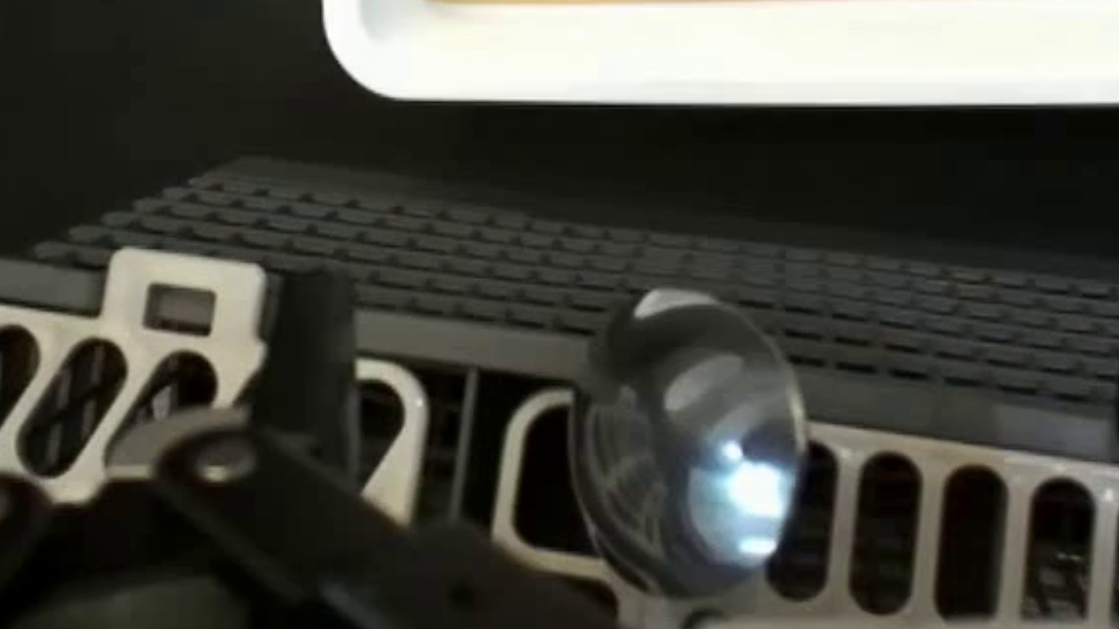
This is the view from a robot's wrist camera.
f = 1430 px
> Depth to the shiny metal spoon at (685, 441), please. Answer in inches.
approx. 6.8 inches
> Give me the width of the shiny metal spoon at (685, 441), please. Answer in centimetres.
approx. 3.0 centimetres
